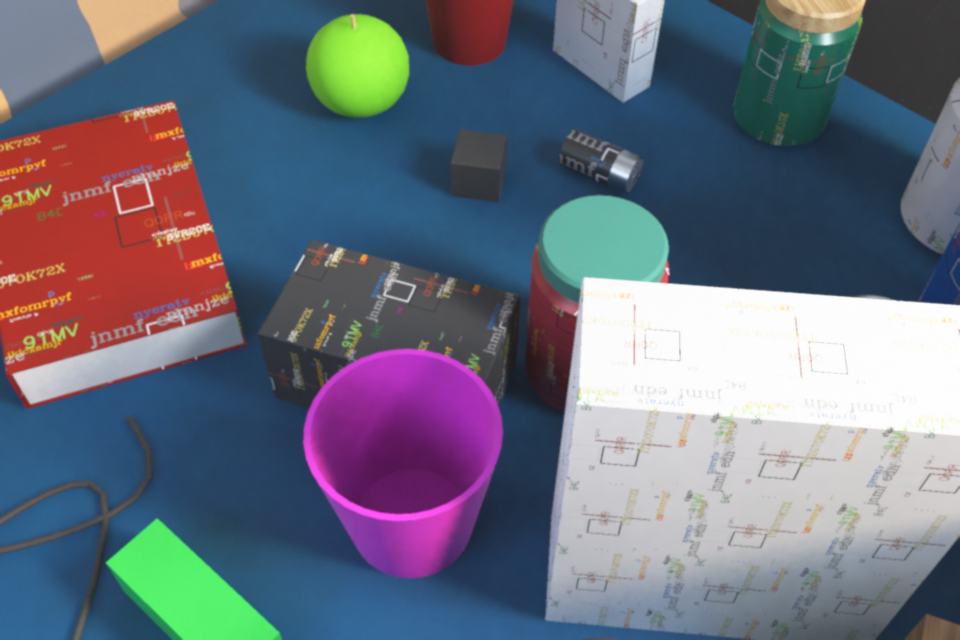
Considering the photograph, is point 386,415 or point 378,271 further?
point 378,271

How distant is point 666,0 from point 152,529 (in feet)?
1.831

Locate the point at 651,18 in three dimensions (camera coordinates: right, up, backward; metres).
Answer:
(0.115, 0.201, -0.729)

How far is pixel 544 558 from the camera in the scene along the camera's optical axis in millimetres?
567

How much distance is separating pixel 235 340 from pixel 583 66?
328mm

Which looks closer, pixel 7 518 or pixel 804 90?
pixel 7 518

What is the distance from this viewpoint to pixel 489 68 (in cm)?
79.7

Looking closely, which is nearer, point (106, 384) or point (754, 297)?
point (754, 297)

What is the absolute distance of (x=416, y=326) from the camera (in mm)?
577

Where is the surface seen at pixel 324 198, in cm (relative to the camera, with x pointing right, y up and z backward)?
(-10.2, 8.0, -71.9)

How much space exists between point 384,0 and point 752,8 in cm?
40.7

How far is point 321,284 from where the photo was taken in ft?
1.946

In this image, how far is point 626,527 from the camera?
0.457 meters

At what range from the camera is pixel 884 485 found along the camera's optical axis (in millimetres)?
410

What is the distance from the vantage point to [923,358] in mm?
396

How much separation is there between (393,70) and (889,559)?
44.2cm

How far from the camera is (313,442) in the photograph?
507 millimetres
